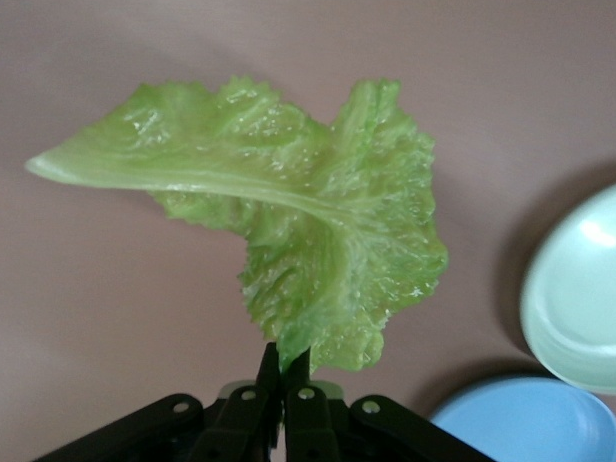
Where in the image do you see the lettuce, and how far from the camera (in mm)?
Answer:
(289, 230), 158 mm
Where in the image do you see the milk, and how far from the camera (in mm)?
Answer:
I don't see the milk anywhere in the frame.
